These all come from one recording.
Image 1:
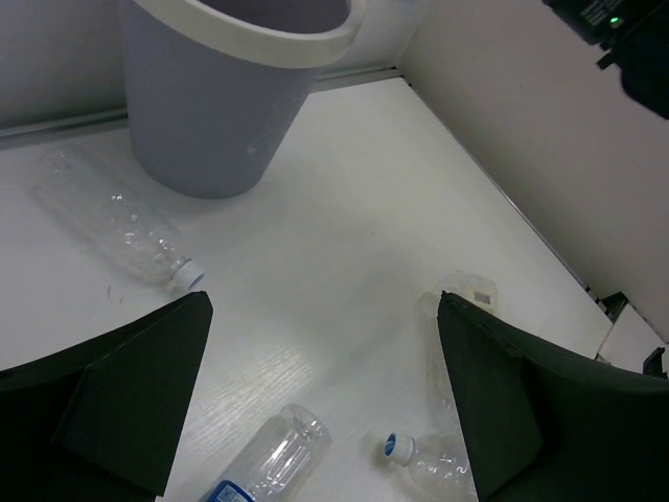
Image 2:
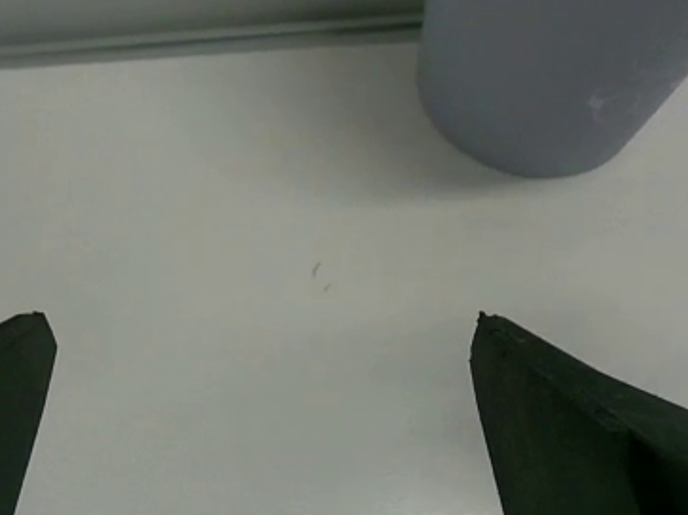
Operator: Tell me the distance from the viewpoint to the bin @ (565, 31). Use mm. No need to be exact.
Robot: 454 millimetres
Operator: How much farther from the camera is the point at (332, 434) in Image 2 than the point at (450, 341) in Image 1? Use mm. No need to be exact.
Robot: 365 millimetres
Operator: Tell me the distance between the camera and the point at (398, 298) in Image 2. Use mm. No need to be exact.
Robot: 550 millimetres
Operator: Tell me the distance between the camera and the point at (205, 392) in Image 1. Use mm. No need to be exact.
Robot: 439 millimetres
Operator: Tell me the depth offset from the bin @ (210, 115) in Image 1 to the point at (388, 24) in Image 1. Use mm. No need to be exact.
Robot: 439 millimetres
